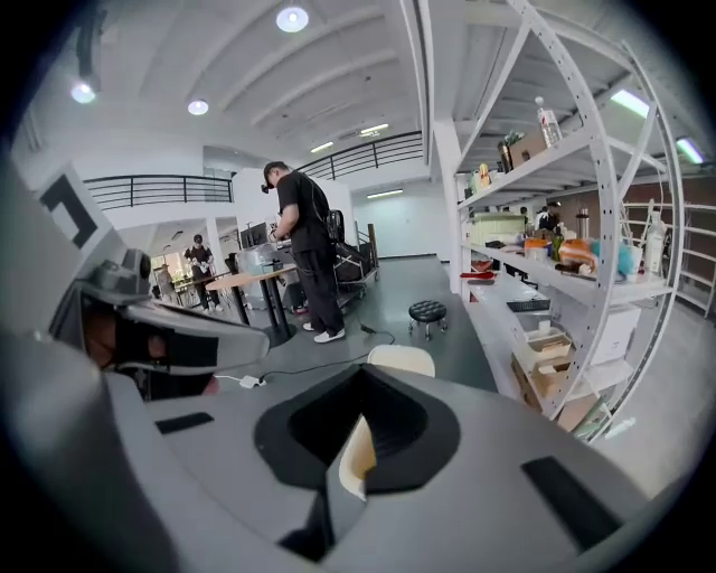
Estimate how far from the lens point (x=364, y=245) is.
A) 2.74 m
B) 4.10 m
A
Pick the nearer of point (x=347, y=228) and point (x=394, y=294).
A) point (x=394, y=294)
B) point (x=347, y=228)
A
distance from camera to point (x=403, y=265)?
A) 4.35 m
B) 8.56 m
A
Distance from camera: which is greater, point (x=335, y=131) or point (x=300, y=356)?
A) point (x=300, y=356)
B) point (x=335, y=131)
B
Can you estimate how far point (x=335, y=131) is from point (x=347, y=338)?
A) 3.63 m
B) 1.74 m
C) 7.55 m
C
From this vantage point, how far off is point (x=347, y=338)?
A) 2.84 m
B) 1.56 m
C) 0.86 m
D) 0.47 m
B
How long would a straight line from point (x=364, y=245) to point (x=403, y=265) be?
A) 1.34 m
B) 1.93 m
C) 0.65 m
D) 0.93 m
B
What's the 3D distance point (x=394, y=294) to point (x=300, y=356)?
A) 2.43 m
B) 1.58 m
B
